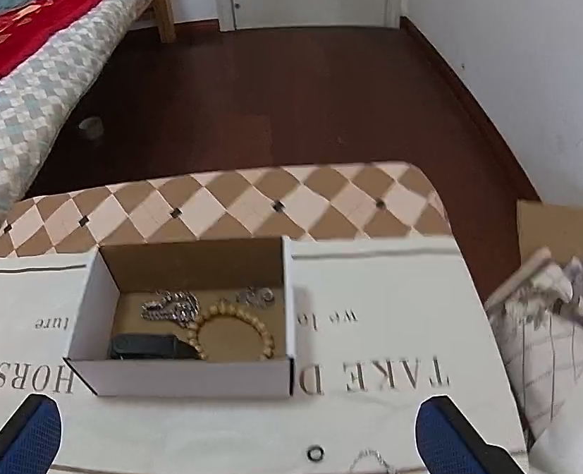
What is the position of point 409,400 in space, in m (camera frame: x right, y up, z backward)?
(0.104, -0.136, -0.344)

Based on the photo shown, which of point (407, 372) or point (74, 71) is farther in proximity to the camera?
point (74, 71)

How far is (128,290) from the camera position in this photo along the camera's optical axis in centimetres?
41.7

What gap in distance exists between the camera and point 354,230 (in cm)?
47.8

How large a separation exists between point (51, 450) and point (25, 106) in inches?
32.94

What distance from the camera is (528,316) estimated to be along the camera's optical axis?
0.673 m

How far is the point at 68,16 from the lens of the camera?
3.374ft

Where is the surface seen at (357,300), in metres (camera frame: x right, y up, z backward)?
(0.065, -0.060, -0.417)

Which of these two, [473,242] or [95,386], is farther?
[473,242]

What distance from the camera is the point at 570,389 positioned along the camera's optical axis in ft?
1.896

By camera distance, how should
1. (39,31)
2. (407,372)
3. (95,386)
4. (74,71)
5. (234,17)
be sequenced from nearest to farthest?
(95,386)
(407,372)
(74,71)
(39,31)
(234,17)

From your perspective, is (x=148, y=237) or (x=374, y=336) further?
(x=148, y=237)

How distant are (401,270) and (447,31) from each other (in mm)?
1537

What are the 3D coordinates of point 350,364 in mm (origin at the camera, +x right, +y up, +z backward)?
(53, -110, -369)

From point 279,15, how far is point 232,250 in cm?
202.4

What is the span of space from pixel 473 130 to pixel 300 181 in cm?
115.7

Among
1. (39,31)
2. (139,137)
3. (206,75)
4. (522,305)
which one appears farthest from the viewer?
(206,75)

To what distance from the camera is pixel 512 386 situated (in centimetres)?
65.1

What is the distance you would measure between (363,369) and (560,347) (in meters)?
0.490

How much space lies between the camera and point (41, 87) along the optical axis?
77.2 cm

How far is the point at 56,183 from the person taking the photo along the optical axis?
125.9cm

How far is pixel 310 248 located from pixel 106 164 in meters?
1.076

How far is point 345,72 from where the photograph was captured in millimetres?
1713
